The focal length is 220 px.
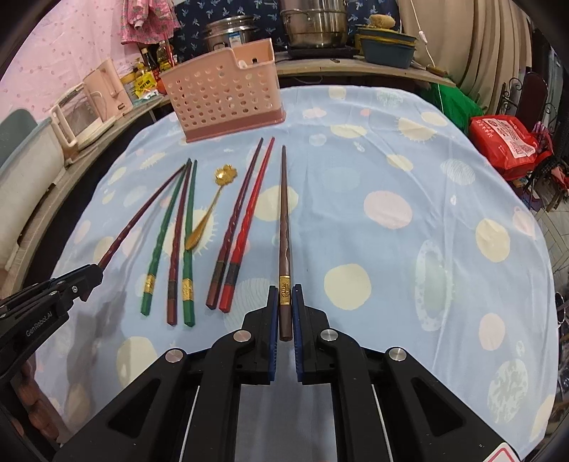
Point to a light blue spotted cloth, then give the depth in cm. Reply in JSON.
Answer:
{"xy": [408, 213], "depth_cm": 17.7}

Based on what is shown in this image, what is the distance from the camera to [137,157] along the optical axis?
368mm

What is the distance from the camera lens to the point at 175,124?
413mm

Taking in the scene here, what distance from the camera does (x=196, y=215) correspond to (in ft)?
0.726

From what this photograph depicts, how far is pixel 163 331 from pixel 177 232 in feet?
0.338

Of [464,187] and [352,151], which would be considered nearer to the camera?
[464,187]

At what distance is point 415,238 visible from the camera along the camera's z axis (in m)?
0.161

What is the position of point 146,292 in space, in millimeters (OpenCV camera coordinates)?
(-128, 49, 169)

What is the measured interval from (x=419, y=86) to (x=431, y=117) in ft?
1.866

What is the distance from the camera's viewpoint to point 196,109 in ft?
0.975

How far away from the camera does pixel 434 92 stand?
0.579 meters

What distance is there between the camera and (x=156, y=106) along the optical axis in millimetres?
595

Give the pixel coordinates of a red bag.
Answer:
(504,145)

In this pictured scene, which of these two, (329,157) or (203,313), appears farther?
(329,157)

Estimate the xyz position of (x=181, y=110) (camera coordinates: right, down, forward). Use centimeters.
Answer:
(-17.9, -22.0, 29.9)

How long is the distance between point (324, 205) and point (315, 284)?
0.077 m

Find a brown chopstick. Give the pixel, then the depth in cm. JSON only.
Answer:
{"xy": [284, 213], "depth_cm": 18.8}

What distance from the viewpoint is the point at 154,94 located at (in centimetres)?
59.7

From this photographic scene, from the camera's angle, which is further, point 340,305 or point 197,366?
point 340,305

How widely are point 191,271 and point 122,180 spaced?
301 mm
